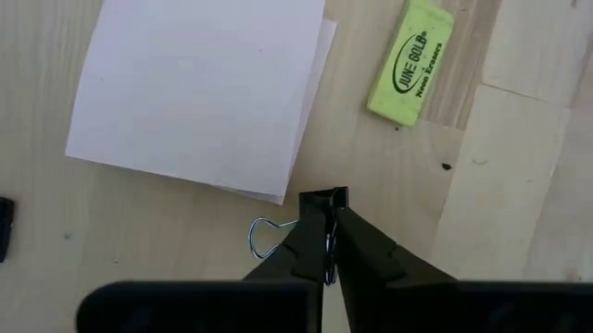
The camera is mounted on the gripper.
distance from camera to the yellow-green eraser located at <413, 63> (inches) = 4.6
point <222, 27> distance to camera (inches) = 4.1
point <194, 191> camera depth (inches) = 4.5
z offset point <485, 277> from point <8, 59> (inches) = 1.2
point <311, 46> / the yellow-green eraser located at <413, 63> distance (inches) = 1.6
point <485, 277> ↔ point <222, 27> distance (inches) = 6.0
